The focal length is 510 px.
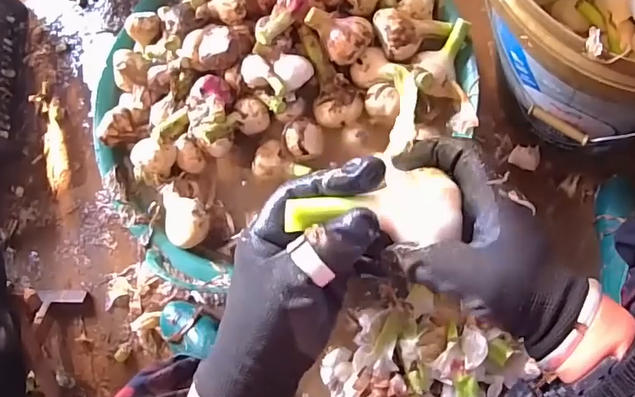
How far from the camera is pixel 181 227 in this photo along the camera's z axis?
0.60 m

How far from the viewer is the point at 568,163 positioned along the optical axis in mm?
665

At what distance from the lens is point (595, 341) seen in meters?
0.23

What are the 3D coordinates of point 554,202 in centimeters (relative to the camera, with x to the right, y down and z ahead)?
(33.7, 0.8, 66.4)

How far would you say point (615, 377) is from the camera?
224 millimetres

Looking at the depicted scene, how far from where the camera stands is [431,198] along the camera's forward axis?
0.905ft

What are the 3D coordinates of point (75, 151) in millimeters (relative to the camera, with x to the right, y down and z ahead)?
(-467, -88, 891)

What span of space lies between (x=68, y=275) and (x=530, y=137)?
811 mm

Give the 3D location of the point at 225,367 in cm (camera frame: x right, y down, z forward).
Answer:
(-5.1, 9.4, 26.7)

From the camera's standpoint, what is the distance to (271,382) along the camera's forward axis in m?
0.26

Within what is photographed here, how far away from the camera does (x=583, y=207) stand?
0.65m

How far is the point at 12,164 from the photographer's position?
927 mm

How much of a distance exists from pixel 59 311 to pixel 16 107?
46.7 centimetres

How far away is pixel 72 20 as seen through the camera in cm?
98.2
